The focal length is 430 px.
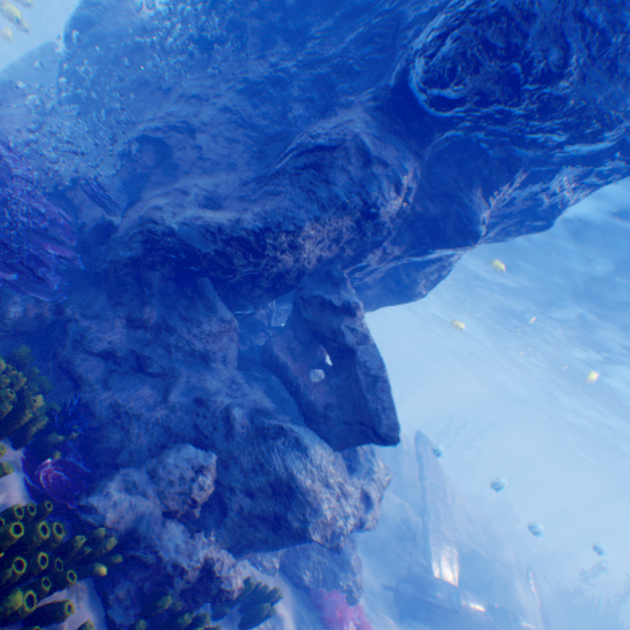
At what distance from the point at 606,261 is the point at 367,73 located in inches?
485

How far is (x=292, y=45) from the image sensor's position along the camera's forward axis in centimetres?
888

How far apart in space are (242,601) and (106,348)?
475 centimetres

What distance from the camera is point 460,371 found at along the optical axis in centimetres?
6055

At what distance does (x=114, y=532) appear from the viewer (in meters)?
4.74

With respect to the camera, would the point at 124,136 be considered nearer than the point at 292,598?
No

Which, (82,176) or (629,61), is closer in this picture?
(629,61)

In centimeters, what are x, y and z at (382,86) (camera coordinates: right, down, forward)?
(108, -375, 740)

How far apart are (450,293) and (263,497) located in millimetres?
28290

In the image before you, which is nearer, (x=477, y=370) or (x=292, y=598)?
(x=292, y=598)

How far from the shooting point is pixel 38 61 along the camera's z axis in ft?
51.2

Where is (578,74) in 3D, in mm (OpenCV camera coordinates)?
(3446, -3149, 6100)

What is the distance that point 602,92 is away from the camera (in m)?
6.36

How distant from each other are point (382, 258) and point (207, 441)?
15.9ft

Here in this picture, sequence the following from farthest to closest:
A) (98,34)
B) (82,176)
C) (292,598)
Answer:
(98,34) → (82,176) → (292,598)

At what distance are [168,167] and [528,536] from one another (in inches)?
1569

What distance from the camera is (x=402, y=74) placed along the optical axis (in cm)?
690

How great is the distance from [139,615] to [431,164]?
823 cm

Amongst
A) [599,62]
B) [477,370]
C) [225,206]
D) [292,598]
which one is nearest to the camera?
[599,62]

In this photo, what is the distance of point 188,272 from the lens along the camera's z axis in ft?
23.6

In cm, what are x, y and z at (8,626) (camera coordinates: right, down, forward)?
(-263, 268, 339)

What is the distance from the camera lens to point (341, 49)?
27.0 feet

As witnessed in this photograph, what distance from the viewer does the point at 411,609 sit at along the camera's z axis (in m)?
13.1
